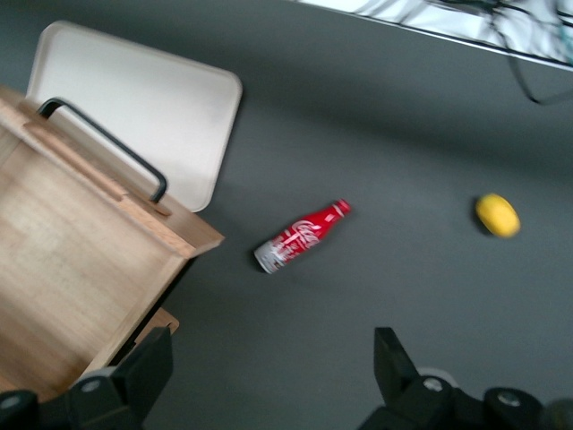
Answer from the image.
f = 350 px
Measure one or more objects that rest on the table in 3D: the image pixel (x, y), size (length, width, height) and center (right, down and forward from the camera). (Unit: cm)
1. red coca-cola bottle: [308, 231], [18.5, 5.1, 5.1], [3.2, 3.3, 62.6] cm

